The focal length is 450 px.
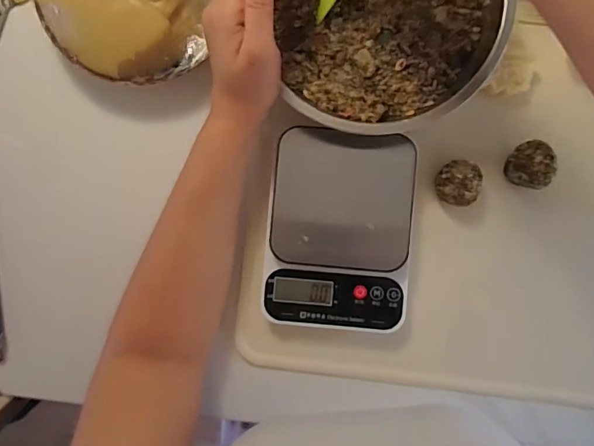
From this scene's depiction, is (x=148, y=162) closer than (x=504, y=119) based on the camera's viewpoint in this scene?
No

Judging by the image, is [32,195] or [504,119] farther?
[32,195]

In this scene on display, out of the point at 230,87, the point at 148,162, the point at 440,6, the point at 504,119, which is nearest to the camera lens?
the point at 230,87

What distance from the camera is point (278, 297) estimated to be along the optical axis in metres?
0.410

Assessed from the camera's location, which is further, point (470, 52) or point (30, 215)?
point (30, 215)

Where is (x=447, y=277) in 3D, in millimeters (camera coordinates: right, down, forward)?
(140, 51, 422)

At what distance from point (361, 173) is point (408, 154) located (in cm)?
4.4

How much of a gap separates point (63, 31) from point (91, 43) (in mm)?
28

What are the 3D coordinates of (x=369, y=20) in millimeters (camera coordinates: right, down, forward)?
(61, -169, 380)

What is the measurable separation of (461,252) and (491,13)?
8.17 inches

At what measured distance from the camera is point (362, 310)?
1.341 feet

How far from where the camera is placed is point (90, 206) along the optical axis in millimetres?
560

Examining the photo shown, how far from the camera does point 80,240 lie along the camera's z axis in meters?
0.558

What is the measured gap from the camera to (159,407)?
13.36 inches

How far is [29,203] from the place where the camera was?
508mm

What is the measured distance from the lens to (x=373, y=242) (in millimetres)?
397

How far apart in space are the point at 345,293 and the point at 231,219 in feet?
0.398

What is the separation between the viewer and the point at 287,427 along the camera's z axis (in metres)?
0.343

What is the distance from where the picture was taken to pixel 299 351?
0.433 m

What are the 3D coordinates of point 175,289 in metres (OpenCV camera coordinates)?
(-0.098, 0.054, 0.366)

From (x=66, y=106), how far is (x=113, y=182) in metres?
0.105

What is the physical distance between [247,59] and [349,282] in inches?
8.20

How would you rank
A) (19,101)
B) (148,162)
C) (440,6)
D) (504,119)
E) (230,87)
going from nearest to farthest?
(230,87)
(440,6)
(504,119)
(19,101)
(148,162)
